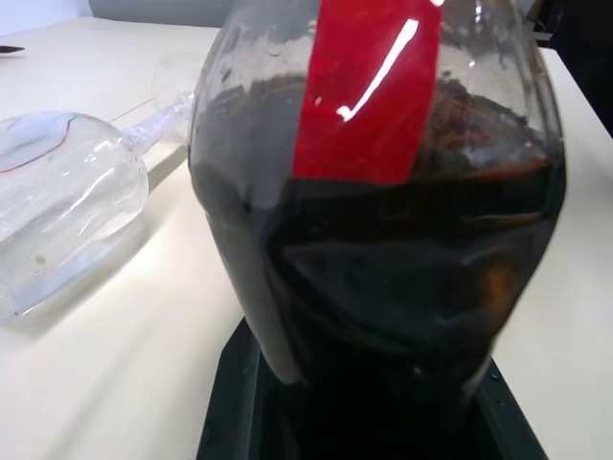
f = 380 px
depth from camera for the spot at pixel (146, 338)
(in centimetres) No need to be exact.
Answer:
Approximately 15 centimetres
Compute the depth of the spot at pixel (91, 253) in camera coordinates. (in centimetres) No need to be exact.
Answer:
Approximately 17 centimetres
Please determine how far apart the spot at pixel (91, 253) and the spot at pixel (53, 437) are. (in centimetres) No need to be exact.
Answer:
Approximately 8 centimetres
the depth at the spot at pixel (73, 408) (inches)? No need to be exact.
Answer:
Approximately 5 inches
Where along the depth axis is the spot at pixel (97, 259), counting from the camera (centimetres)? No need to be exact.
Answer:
Approximately 17 centimetres
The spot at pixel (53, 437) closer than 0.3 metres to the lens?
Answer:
Yep
